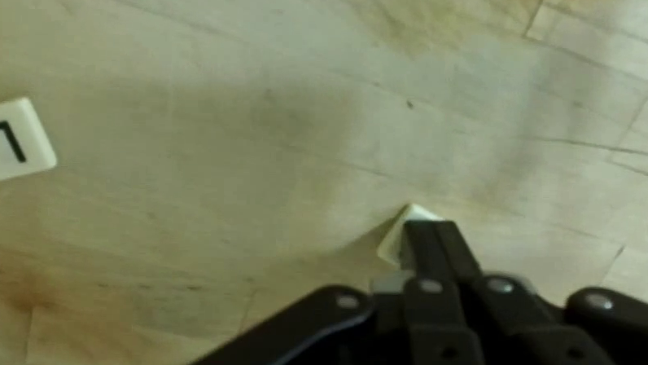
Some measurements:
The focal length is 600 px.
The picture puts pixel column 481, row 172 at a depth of 17 centimeters.
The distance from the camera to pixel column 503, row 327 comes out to 11 centimeters.
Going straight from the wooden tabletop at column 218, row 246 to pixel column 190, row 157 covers 3 centimeters.
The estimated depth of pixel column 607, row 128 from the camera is 17 centimeters.
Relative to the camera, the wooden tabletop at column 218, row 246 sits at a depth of 17 centimeters.
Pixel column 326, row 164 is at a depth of 16 centimeters.
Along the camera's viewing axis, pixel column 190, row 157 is 16 centimeters out.
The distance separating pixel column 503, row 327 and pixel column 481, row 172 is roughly 7 centimeters.
